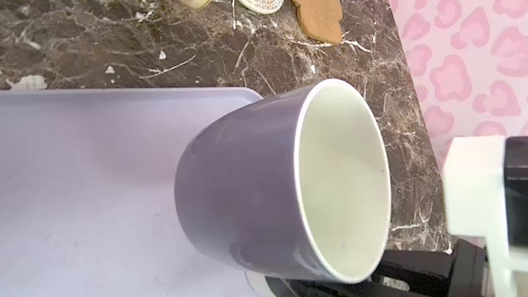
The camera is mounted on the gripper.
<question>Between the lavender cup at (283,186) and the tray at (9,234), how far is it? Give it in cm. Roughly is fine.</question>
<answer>20 centimeters</answer>
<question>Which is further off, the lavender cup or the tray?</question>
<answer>the tray</answer>
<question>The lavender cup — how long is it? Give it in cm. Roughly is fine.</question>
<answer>12 centimeters</answer>
